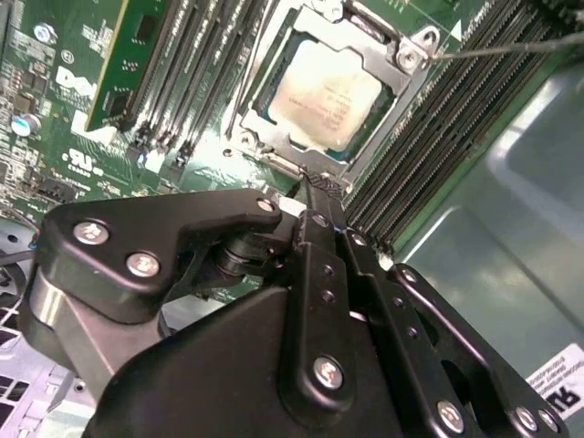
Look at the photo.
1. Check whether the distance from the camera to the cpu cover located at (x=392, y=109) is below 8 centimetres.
No
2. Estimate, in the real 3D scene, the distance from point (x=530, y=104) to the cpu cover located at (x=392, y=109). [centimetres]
Estimated: 7.1 centimetres.
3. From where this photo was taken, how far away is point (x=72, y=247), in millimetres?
63 millimetres from the camera.
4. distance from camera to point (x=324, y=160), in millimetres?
I'd say 185 millimetres.
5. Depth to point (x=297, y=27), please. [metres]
0.154 metres from the camera.
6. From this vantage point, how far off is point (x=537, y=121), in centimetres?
Looks like 17.6 centimetres.
